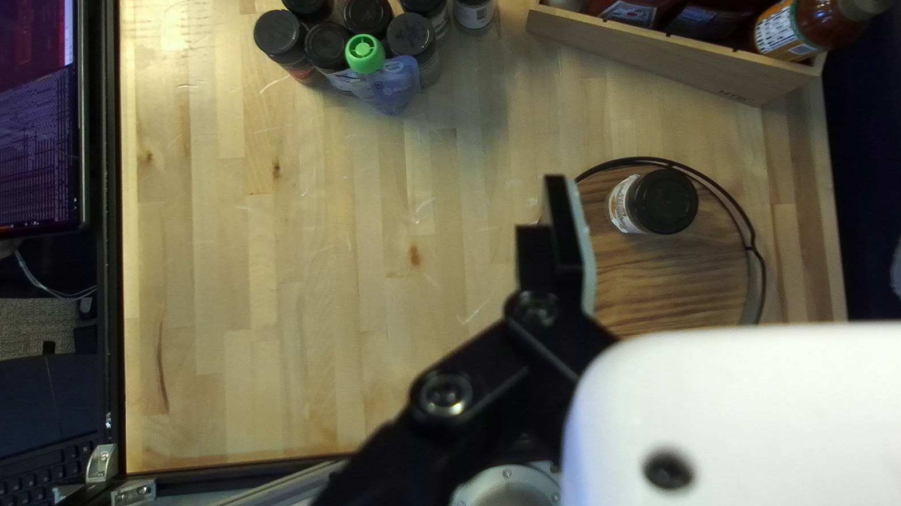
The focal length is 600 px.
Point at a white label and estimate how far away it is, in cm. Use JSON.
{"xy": [623, 12], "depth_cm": 57.2}
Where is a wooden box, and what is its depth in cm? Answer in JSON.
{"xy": [723, 70], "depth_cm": 58.9}
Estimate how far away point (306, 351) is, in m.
0.625
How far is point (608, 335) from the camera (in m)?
0.099
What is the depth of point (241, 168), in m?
0.638
